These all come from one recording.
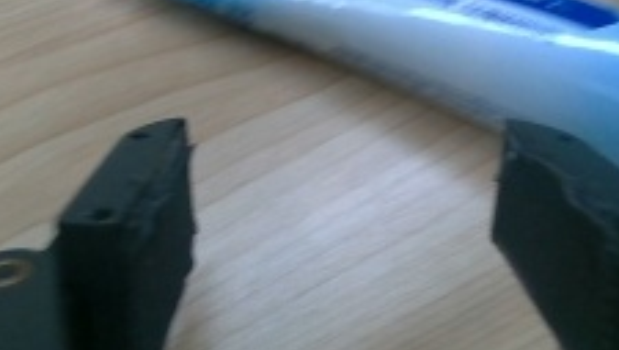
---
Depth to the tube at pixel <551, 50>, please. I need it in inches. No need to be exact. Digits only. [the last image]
5

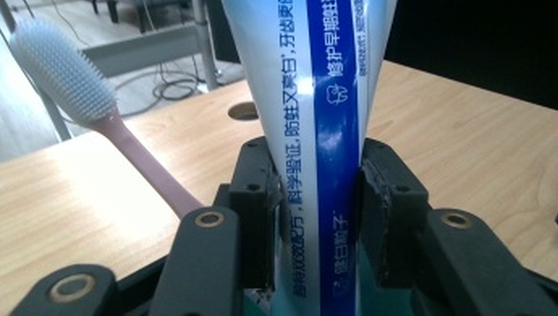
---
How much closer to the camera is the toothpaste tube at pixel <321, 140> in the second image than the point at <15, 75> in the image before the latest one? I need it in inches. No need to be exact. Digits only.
2

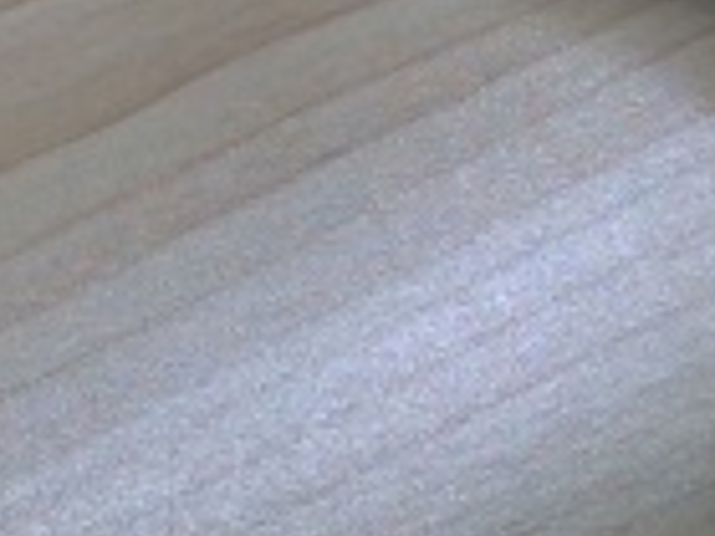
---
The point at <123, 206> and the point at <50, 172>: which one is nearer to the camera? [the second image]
point at <123, 206>

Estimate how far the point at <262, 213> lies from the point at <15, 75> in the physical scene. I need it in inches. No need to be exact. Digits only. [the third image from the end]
3

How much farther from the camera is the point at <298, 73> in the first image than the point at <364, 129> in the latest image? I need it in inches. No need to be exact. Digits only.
2

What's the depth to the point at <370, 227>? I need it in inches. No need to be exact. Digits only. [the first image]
6

